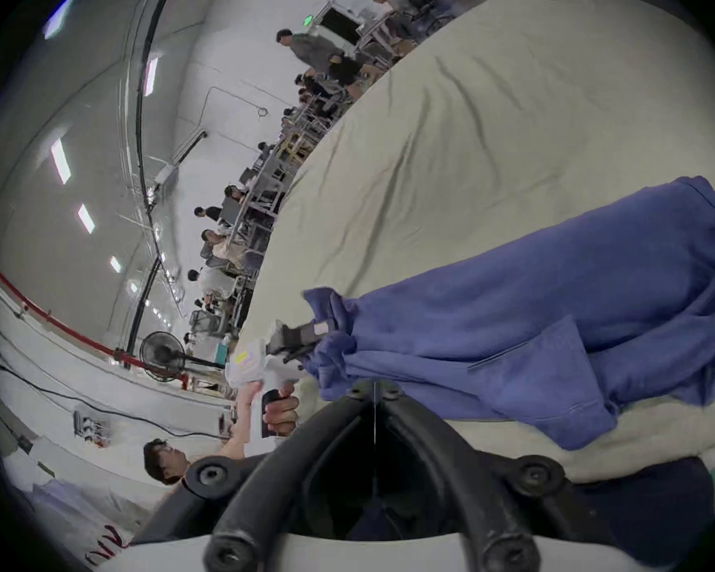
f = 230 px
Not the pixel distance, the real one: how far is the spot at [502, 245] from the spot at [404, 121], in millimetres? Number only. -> 457
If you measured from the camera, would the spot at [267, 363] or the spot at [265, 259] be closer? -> spot at [267, 363]
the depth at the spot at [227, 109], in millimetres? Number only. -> 5749
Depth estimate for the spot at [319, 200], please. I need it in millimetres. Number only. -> 761
